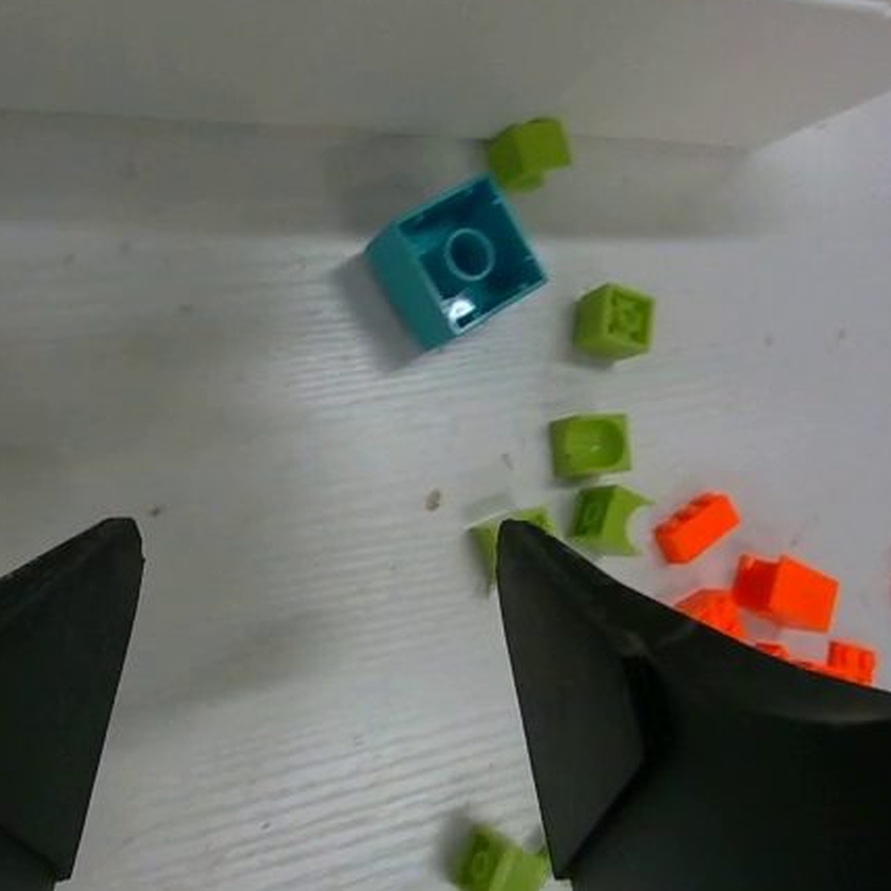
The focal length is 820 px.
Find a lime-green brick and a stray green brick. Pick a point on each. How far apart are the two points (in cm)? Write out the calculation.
Lime-green brick: at (590, 446), depth ~ 22.0 cm
Stray green brick: at (602, 511), depth ~ 21.6 cm
Gap across the image ~ 1.7 cm
Depth gap = 22.0 - 21.6 = 0.4 cm
Distance = sqrt(gap across the image**2 + depth gap**2) = sqrt(1.7**2 + 0.4**2) = 1.7 cm
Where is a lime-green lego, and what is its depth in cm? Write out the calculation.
Location: (617, 317)
Opposite edges: (576, 317), (653, 326)
Size in the image = sqrt((653 - 576)**2 + (326 - 317)**2) = 78 px
True size ~ 2.1 cm
Distance from the camera = focal length * true size / size in the image = 820 * 2.1 / 78 = 22.1 cm
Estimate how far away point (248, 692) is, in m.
0.190
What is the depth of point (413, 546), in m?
0.208
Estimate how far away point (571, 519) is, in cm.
22.5
